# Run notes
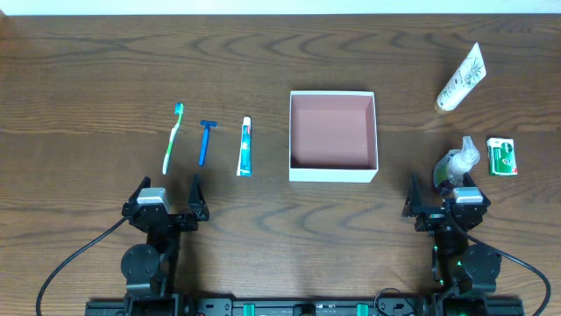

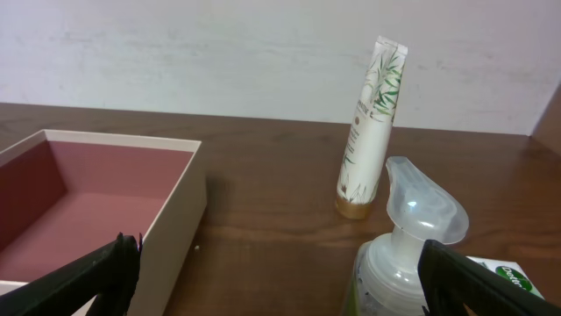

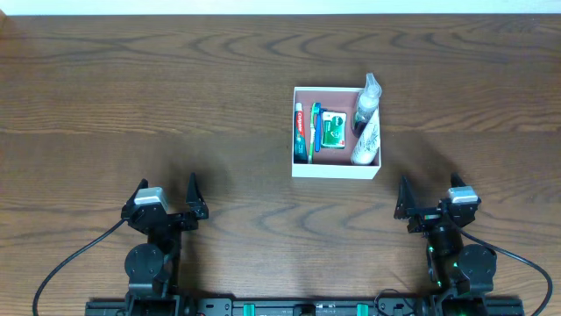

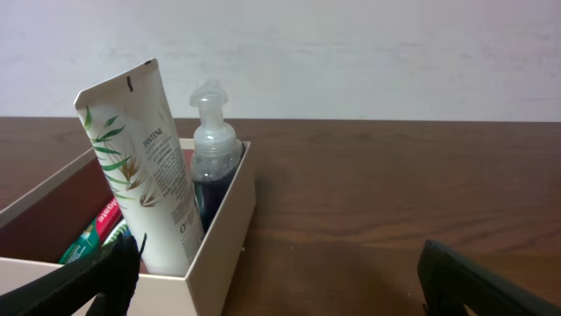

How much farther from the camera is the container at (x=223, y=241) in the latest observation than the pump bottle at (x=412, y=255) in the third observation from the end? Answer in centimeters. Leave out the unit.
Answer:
11.2
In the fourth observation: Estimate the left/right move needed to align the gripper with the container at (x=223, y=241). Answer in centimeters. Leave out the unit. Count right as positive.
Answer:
-4.8
